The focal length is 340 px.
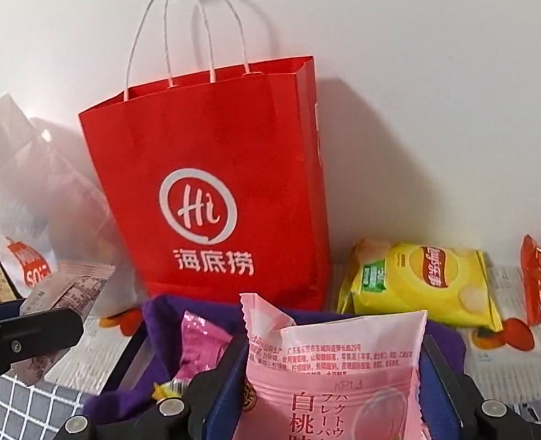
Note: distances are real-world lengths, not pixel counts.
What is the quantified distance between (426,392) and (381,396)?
1.4 centimetres

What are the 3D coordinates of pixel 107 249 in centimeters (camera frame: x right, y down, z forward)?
(-21.3, 3.2, 40.2)

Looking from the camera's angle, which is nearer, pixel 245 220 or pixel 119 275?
pixel 245 220

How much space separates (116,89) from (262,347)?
41.0cm

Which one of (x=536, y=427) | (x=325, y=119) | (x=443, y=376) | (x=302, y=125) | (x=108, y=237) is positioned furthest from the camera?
(x=108, y=237)

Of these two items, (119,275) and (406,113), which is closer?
(406,113)

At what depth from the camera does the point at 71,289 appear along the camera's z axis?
0.153 m

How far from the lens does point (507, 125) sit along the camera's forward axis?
0.306m

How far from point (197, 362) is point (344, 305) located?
0.166m

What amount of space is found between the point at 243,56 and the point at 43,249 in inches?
12.61

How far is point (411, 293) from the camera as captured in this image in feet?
1.103

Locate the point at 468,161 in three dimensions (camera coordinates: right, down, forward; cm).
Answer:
(22.5, -7.4, 34.3)

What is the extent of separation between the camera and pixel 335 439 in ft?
0.280

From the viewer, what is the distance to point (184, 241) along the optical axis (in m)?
0.355

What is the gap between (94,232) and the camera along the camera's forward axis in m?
0.392

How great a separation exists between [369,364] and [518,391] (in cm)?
28.9

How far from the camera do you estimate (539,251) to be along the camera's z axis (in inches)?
13.05

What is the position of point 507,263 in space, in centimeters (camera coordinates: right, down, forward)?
(33.2, 5.6, 39.3)

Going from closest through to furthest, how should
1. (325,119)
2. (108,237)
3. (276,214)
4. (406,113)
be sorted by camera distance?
(276,214), (406,113), (325,119), (108,237)

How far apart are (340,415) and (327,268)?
0.317 metres

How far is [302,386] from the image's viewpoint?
0.092 meters

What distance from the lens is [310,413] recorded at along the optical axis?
0.291ft

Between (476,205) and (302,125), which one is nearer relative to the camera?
(302,125)
